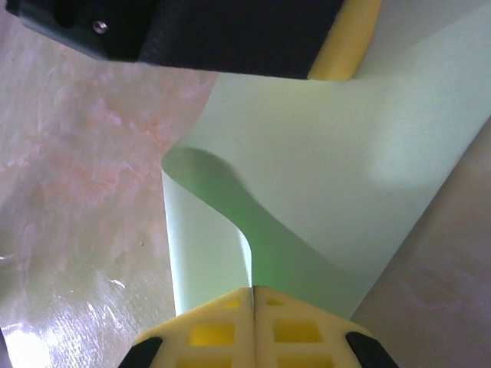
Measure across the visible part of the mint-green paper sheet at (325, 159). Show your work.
True span ≈ 12.1 cm
Edge pixels: (163, 159), (458, 159)
Span in the image = 458 - 163 = 295 px
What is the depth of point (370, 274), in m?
0.091
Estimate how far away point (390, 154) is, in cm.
9.3
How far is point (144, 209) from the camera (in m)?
0.154
